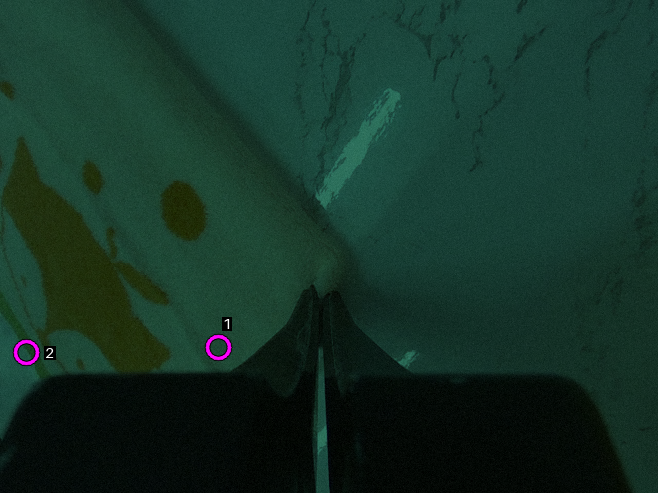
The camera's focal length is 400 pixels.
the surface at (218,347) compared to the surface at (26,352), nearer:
surface at (218,347)
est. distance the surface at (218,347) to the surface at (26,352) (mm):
184
